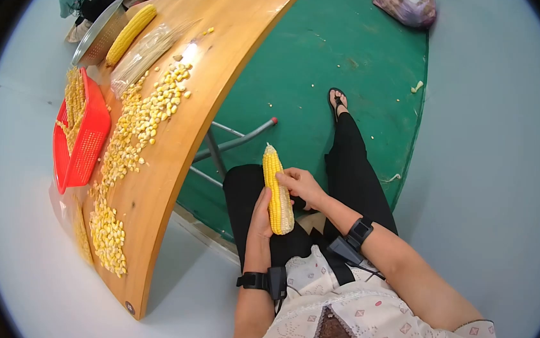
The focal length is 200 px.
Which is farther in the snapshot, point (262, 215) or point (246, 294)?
point (262, 215)

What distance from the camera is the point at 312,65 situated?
1012 millimetres

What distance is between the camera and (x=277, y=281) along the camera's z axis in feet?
1.11

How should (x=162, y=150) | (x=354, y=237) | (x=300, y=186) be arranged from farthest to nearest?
1. (x=300, y=186)
2. (x=354, y=237)
3. (x=162, y=150)

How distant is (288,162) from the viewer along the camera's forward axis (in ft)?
3.18

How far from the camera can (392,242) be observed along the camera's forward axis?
28.8 cm

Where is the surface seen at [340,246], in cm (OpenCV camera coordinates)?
(13.1, 14.4, 33.2)

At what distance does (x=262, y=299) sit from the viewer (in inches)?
12.87

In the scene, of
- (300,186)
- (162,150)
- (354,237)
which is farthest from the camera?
(300,186)

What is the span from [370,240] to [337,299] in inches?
5.47

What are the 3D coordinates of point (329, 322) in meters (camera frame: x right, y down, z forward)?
(0.073, 0.195, 0.187)

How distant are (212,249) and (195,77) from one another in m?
0.74

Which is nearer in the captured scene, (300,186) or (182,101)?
(182,101)

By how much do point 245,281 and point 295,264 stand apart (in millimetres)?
112

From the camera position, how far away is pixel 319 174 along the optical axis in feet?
3.10

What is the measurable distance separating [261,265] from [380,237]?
0.24 meters

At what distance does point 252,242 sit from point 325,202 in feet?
0.57

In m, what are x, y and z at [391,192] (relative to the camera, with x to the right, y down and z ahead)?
(0.624, 0.117, 0.871)

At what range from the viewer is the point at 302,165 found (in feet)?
3.12

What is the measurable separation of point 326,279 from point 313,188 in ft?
0.59

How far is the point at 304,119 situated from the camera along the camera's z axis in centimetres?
97.6

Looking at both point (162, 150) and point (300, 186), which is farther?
point (300, 186)

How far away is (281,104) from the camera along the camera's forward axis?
1.01 meters
